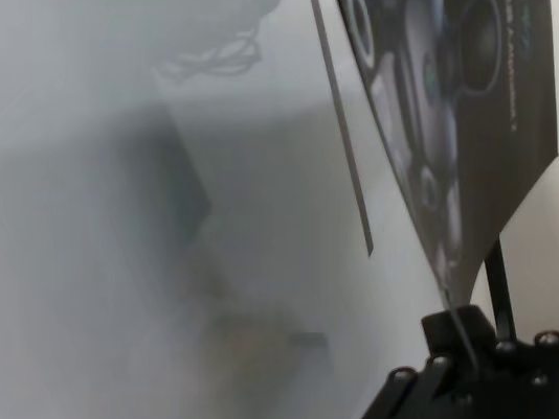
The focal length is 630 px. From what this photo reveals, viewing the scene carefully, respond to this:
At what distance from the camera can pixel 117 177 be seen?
1.023ft

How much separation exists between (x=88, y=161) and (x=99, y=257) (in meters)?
0.045

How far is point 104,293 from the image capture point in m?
0.301

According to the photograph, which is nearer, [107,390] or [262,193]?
[107,390]

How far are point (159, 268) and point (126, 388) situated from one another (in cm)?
6.2

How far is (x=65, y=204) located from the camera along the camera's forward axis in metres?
0.285

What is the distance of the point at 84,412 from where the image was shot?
28.6cm

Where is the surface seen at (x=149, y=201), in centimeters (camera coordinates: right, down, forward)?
(-6.7, -0.4, 32.9)

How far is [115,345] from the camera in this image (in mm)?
305

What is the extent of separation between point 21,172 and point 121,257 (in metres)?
0.065

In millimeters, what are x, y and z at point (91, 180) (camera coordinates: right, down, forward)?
(-87, -14, 297)

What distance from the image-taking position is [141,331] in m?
0.321

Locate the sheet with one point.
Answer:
(468,105)

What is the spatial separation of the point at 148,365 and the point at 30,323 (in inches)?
2.91

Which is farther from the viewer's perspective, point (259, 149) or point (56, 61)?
point (259, 149)

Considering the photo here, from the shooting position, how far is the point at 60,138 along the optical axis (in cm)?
28.4

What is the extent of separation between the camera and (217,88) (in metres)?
0.386
